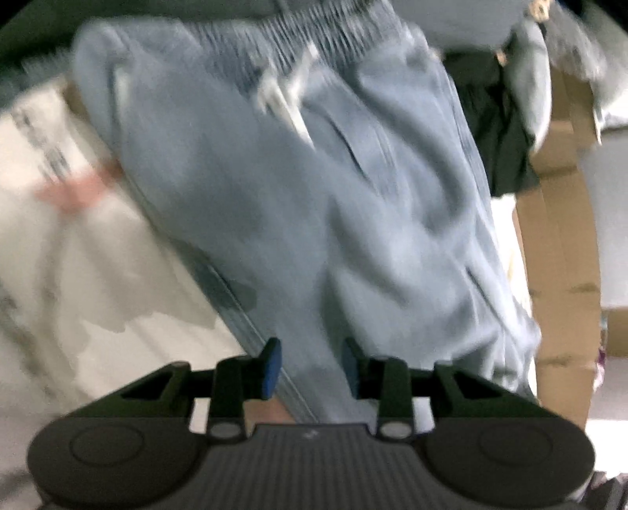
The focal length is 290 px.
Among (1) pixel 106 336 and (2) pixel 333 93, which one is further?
(2) pixel 333 93

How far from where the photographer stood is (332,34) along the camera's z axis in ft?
0.661

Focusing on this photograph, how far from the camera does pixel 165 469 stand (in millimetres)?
42

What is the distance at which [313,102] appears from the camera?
7.82 inches

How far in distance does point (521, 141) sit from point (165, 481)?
1.777ft

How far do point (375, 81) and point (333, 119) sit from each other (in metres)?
0.067

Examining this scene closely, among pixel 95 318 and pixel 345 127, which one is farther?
pixel 345 127

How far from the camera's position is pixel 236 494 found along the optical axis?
39 mm

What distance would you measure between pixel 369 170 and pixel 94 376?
228 mm

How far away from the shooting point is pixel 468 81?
31.0cm

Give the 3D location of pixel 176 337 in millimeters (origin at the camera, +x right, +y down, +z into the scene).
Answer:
(-73, 37, 142)

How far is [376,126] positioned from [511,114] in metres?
0.317

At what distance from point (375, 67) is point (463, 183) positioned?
136 mm

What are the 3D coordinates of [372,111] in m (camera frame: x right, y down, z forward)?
(0.051, -0.134, 0.216)

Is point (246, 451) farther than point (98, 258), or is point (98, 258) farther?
point (98, 258)

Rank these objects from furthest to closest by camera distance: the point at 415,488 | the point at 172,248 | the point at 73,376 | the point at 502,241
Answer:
the point at 502,241 → the point at 172,248 → the point at 73,376 → the point at 415,488

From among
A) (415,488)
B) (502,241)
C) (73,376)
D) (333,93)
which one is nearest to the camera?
(415,488)

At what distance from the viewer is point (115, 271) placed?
0.125m

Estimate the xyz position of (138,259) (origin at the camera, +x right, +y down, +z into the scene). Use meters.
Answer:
(-0.092, -0.005, 0.135)

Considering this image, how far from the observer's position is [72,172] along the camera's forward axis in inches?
4.35

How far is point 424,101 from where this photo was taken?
0.226 metres

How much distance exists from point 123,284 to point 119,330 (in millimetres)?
24

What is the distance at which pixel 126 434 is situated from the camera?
4.8 centimetres
